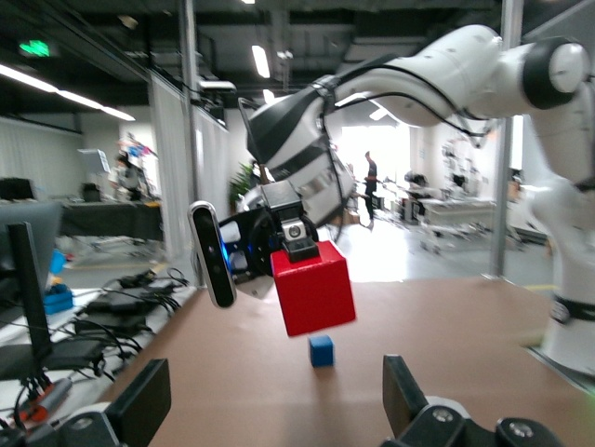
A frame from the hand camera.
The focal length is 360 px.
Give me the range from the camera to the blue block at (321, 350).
Approx. 80.3 centimeters

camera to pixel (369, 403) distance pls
Approx. 66.9 centimeters

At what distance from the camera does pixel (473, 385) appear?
Approx. 71.8 centimeters

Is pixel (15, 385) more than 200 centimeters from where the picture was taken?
No

